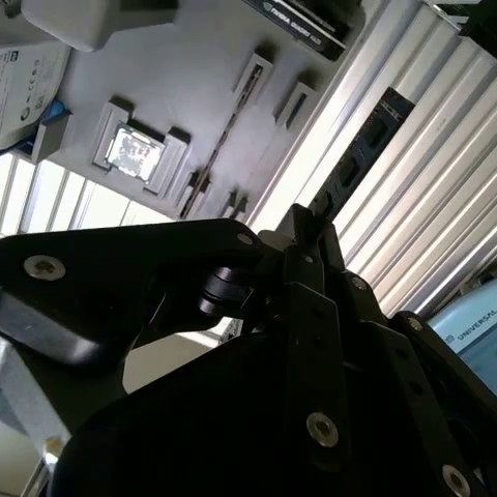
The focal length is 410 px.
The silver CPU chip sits 31 centimeters from the camera.
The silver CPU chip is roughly 4 centimeters across.
